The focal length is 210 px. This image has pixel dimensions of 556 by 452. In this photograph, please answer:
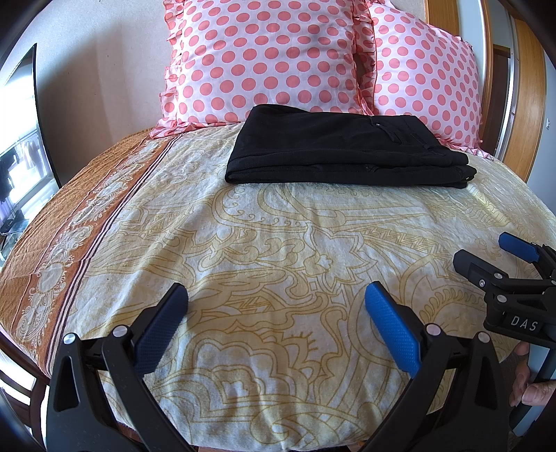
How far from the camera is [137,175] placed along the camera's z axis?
240 millimetres

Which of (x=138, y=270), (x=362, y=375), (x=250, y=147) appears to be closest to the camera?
(x=362, y=375)

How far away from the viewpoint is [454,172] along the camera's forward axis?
196 mm

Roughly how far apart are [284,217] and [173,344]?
116mm

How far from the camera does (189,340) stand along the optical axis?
9.0 cm

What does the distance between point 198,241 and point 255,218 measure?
1.85 inches

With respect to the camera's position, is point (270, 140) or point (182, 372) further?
point (270, 140)

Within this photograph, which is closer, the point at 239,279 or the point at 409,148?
the point at 239,279

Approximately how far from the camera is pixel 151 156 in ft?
0.962

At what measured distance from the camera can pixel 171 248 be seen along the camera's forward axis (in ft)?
0.443

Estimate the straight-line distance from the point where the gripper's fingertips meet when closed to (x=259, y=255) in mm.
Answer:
21

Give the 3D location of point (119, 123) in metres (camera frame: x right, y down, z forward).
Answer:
(-0.504, -0.331, 0.480)

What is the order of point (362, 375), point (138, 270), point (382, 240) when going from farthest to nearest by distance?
1. point (382, 240)
2. point (138, 270)
3. point (362, 375)

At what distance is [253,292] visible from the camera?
0.113 m

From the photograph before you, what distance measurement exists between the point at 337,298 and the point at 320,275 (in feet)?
0.059

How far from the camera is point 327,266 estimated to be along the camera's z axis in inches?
5.04

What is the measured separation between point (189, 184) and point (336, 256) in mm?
164

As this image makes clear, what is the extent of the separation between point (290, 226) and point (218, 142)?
221 millimetres

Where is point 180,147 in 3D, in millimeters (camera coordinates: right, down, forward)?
(-158, -131, 305)

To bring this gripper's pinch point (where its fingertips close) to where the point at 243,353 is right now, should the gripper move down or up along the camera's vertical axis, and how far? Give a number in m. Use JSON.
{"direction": "down", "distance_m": 0.025}

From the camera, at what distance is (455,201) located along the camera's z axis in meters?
0.193

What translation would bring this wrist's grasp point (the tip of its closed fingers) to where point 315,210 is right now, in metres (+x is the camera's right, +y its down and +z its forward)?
(0.031, -0.049, 0.040)

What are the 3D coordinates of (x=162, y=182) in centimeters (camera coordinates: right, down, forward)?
(-13.0, -5.1, 21.3)

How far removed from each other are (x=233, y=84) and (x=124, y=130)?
1.400 ft

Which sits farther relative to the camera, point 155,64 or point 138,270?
point 155,64

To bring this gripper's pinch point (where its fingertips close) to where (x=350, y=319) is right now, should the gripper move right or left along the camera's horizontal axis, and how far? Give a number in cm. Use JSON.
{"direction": "right", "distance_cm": 3.8}

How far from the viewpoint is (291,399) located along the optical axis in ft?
0.232
